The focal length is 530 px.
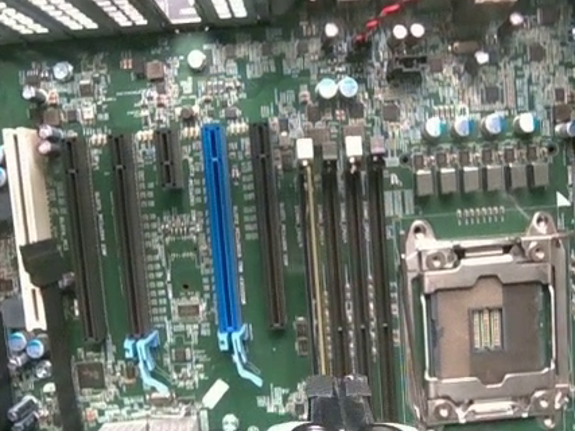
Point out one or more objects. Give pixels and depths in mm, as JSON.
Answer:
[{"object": "processor socket", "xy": [486, 323], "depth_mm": 238}, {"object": "ram", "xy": [315, 256], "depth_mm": 236}, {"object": "motherboard", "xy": [186, 283], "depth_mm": 241}]

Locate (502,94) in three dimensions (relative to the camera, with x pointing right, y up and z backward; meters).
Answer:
(0.096, 0.054, -0.233)

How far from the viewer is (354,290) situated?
9.36 inches

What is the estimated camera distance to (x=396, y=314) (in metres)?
0.240

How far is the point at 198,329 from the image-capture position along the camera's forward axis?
0.243 m

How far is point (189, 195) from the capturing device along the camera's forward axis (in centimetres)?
23.9

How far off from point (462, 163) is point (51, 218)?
0.185m

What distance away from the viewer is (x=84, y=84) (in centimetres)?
23.6

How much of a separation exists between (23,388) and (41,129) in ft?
0.390

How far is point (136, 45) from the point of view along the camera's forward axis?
23.4 cm

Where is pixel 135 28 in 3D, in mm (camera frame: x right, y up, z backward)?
(-64, 79, -228)

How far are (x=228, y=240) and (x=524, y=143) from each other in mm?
139

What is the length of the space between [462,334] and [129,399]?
15.6 centimetres

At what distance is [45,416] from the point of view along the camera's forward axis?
9.69 inches

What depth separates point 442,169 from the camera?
0.234 metres
